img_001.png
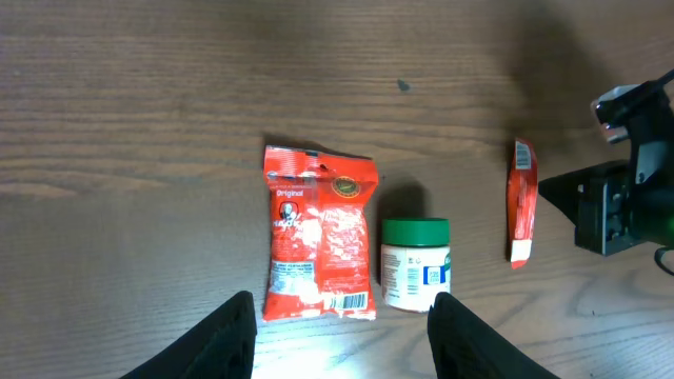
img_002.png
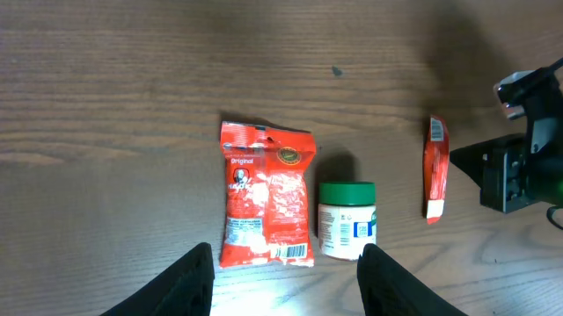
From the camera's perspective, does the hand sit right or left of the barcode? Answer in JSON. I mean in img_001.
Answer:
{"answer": "left"}
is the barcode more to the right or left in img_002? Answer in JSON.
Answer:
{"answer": "right"}
